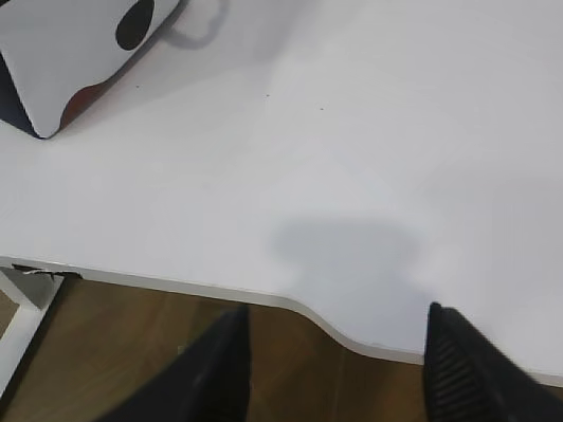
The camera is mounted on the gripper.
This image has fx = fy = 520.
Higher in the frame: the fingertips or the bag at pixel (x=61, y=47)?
the bag at pixel (x=61, y=47)
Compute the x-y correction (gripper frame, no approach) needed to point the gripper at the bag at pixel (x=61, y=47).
19.0 cm left, 4.0 cm up
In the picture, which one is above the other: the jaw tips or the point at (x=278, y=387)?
the jaw tips
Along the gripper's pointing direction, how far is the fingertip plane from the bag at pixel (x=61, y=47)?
30.3 cm
